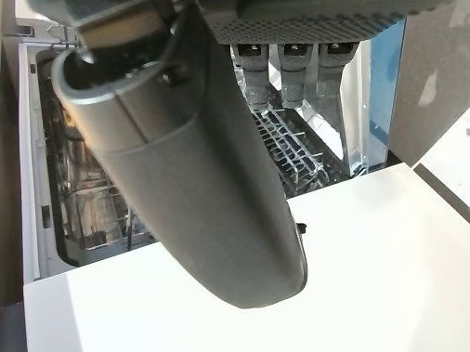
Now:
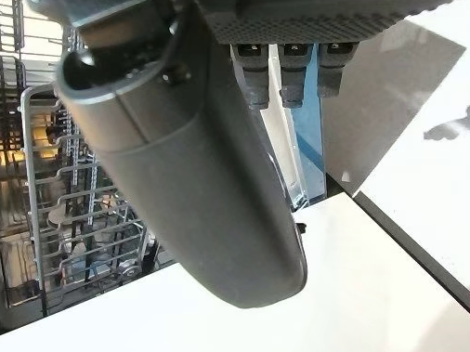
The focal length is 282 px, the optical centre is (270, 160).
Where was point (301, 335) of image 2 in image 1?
[362, 294]
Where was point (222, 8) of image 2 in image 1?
on the gripper
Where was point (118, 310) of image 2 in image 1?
hidden
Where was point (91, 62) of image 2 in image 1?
on the gripper
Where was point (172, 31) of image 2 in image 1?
on the gripper
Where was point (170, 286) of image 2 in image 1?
hidden
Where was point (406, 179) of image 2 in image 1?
out of view
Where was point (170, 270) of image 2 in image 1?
hidden
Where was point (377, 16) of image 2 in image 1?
on the gripper
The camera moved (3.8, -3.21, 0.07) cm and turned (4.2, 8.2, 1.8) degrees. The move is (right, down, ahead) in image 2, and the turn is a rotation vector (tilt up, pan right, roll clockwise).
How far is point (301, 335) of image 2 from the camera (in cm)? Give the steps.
Same point in image 1: (362, 294)
Lens distortion: small
Corrected for the turn = (362, 294) rotated by (-4.2, -8.2, -1.8) degrees = (326, 312)
Shift in x = 326 − 301 = 25 px
Pixels from centre = 326 − 270 = 56 px
Depth = (focal length × move right − pixels from centre × move ahead) / shift = (282 × 3.8 − 56 × 0.07) / 25 = (1071.6 − 3.92) / 25 = 1067.68 / 25 = 42.7 cm
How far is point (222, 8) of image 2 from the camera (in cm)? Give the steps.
Same point in image 1: it moves with the camera, so can't triangulate
Estimated depth ≈ 6.4 cm
